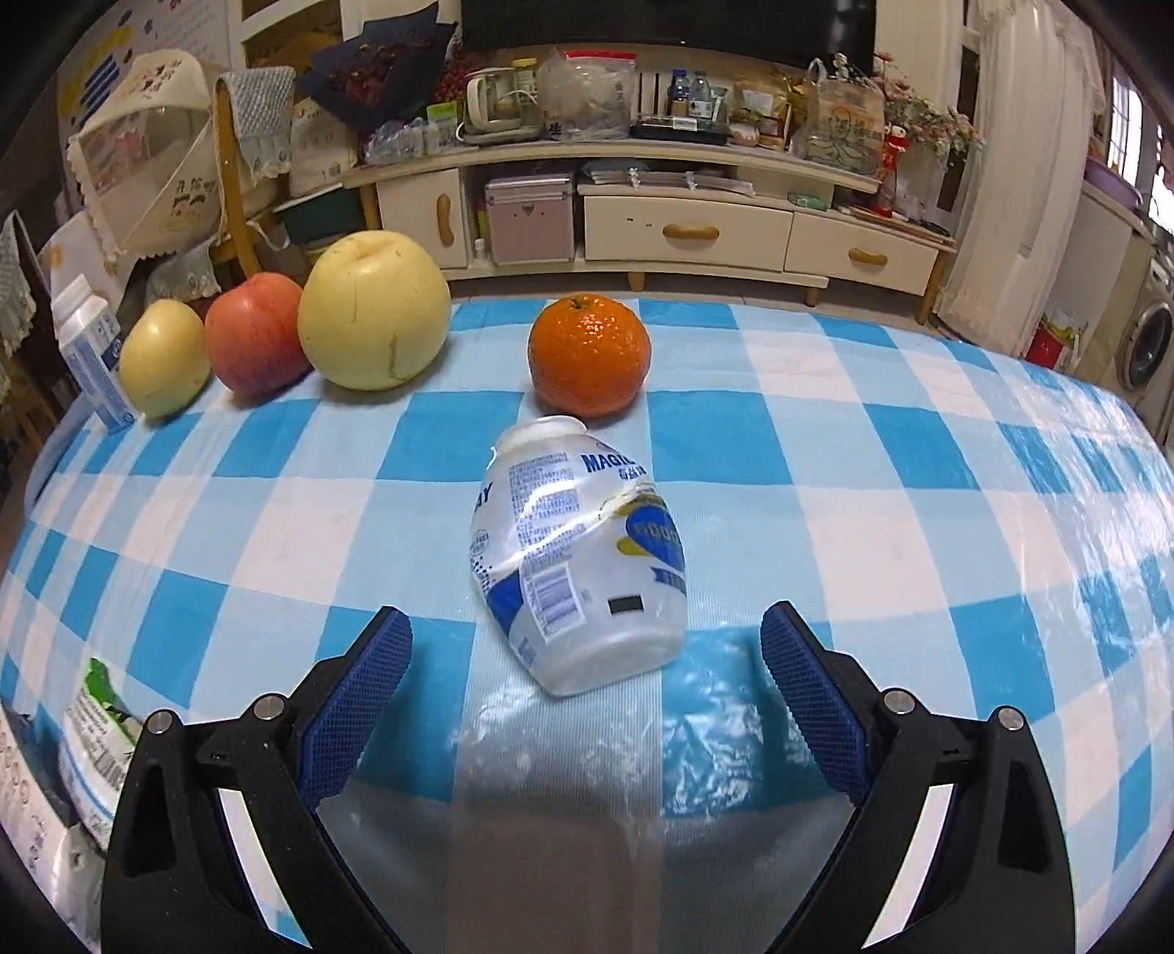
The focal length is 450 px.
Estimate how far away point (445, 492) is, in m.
0.167
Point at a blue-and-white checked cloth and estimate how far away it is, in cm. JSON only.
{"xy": [963, 514], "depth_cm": 15.1}
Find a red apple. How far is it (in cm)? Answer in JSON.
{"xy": [250, 326], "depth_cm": 18.1}
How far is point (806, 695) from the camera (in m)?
0.082
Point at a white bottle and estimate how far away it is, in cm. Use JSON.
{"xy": [577, 558], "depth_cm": 11.3}
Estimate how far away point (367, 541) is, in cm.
15.2
